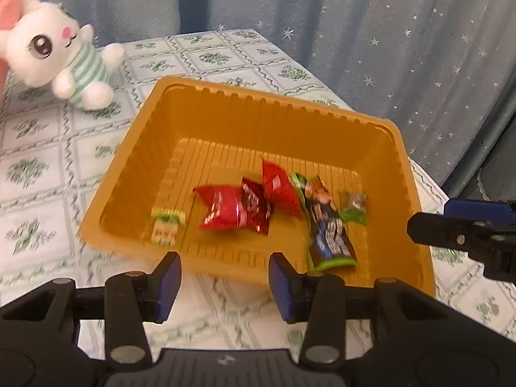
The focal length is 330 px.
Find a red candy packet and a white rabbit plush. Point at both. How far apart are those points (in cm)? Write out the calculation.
Red candy packet: at (280, 191), depth ~ 29.9 cm
White rabbit plush: at (47, 48), depth ~ 31.5 cm
Gap across the image ~ 29.5 cm
Depth gap = 31.5 - 29.9 = 1.6 cm
Total distance = sqrt(gap across the image**2 + depth gap**2) = sqrt(29.5**2 + 1.6**2) = 29.5 cm
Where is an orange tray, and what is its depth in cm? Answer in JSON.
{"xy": [195, 133], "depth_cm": 37.0}
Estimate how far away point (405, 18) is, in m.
0.638
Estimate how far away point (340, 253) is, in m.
0.273
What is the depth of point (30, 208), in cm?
29.1
